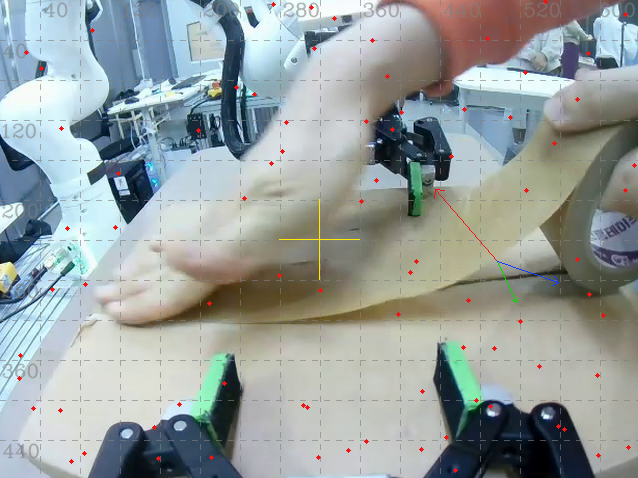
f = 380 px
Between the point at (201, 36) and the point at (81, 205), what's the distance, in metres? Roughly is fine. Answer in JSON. {"answer_m": 2.55}
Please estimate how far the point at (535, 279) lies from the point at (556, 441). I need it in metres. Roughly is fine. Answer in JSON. {"answer_m": 0.16}
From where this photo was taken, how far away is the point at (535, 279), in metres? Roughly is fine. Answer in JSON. {"answer_m": 0.21}
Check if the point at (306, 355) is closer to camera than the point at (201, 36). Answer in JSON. {"answer": true}
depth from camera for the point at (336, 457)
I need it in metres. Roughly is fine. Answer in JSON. {"answer_m": 0.12}
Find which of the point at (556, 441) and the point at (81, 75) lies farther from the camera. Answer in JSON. {"answer": "point at (81, 75)"}
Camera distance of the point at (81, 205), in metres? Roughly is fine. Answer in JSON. {"answer_m": 0.59}
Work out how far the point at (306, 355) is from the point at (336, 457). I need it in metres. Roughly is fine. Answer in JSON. {"answer_m": 0.06}
